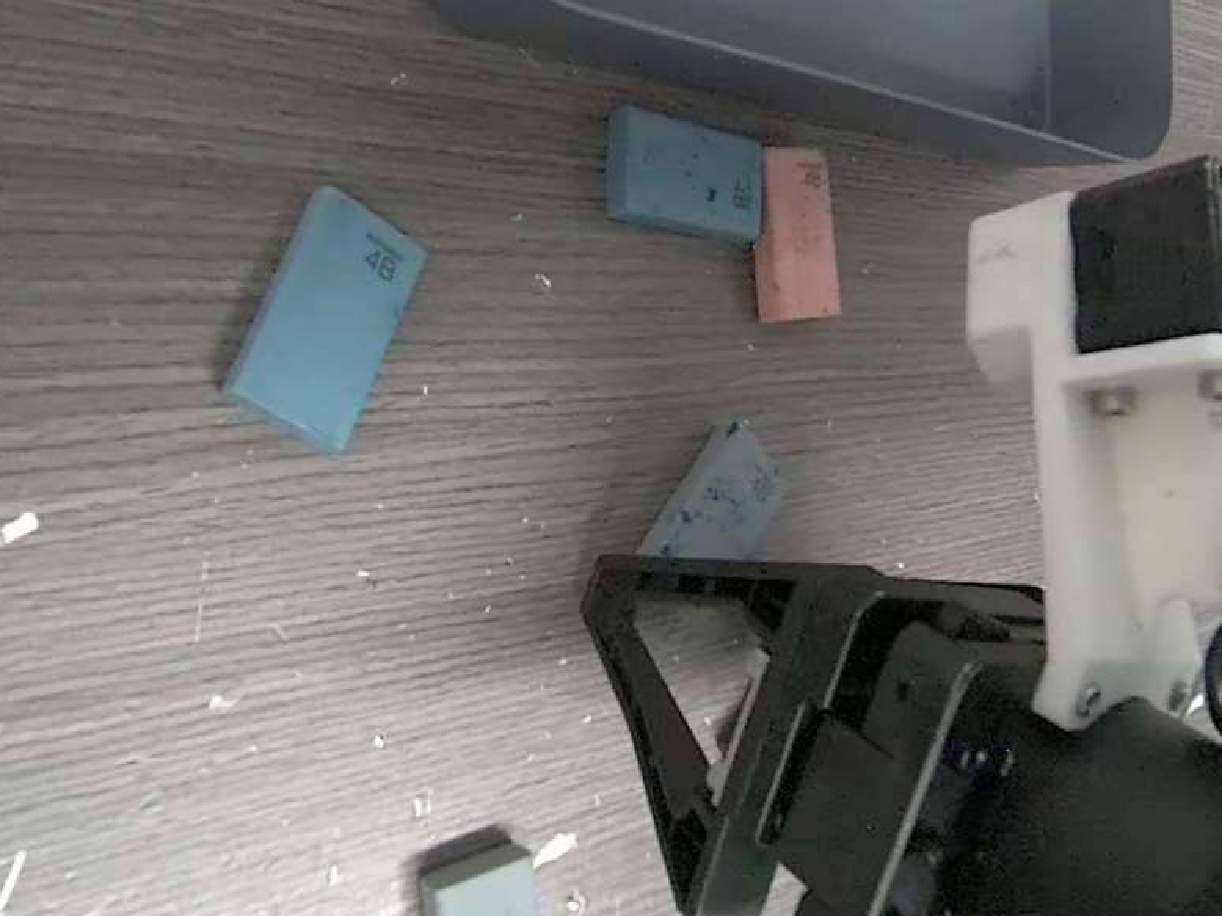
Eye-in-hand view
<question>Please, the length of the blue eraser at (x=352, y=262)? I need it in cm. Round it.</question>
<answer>4 centimetres</answer>
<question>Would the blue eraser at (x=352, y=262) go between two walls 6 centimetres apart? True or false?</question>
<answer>true</answer>
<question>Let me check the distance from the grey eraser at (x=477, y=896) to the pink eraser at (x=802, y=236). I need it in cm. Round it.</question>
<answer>18 centimetres</answer>
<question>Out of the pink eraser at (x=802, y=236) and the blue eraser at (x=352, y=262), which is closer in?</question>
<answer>the blue eraser</answer>
